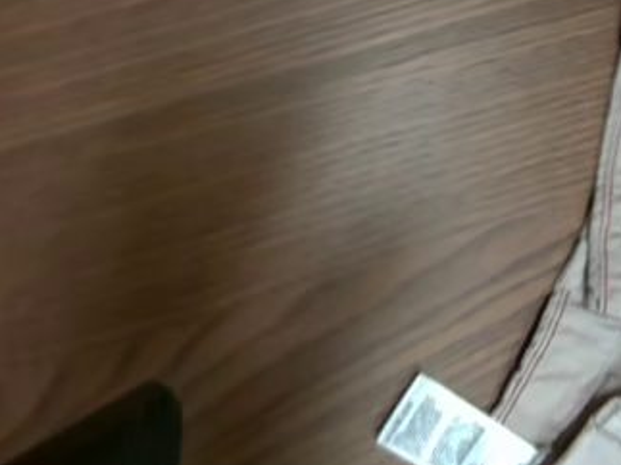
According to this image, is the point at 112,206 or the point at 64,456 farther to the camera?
the point at 112,206

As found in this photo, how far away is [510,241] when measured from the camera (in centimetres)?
27.9

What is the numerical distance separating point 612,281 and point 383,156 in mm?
125

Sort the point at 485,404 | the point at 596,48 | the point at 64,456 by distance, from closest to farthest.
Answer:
the point at 64,456 < the point at 596,48 < the point at 485,404

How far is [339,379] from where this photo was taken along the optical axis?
289 millimetres

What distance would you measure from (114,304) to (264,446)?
0.090 meters

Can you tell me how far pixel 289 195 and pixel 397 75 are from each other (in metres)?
0.071

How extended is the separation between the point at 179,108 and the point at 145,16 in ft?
0.133

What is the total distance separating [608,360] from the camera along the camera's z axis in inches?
11.20

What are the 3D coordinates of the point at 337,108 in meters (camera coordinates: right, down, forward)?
(0.012, -0.054, 0.275)

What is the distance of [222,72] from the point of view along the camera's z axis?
27.5 cm

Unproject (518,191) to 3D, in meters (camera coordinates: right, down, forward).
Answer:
(0.095, -0.019, 0.276)

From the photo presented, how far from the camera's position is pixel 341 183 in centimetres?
27.9

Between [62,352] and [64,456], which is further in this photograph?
[62,352]

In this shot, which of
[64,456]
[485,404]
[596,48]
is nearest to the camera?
[64,456]

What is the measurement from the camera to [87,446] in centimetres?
7.9

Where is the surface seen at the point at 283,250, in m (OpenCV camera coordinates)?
(-0.011, 0.008, 0.283)

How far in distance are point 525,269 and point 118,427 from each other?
0.760 feet

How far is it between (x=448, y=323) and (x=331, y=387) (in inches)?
2.37

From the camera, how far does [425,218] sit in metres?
0.279

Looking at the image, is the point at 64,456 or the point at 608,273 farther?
the point at 608,273

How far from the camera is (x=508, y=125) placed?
273mm

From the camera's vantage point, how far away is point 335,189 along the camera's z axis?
0.915 feet
